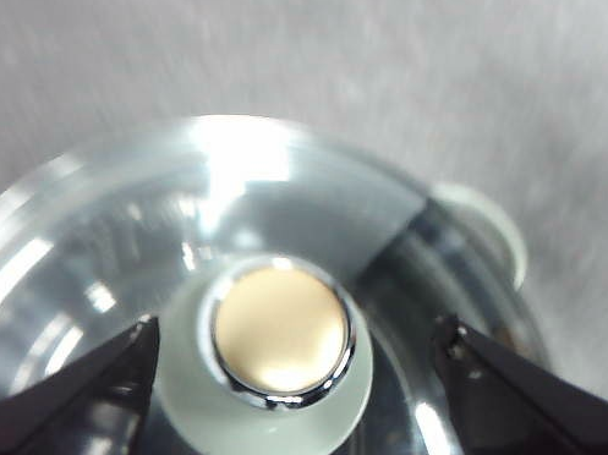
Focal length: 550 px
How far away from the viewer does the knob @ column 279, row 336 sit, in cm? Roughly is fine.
About 16 centimeters.
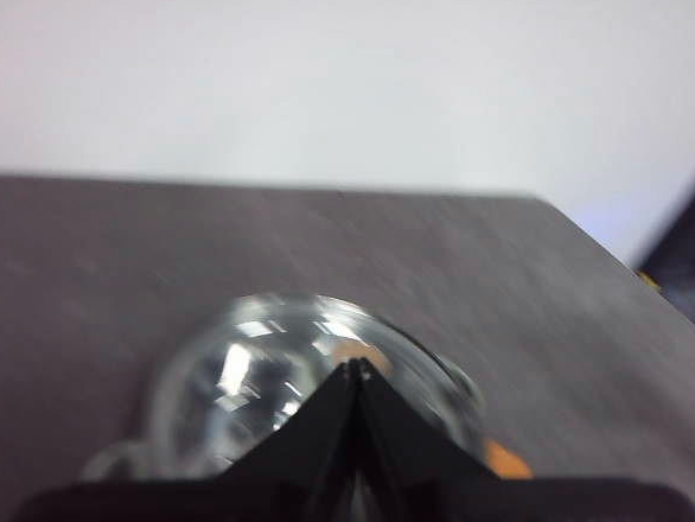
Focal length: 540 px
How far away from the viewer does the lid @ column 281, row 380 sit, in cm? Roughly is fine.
About 44 centimeters.
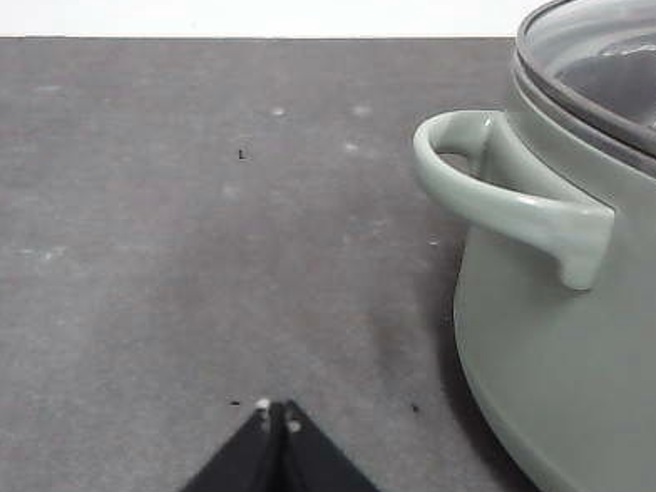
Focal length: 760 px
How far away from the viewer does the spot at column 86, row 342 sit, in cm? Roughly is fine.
About 33 centimeters.
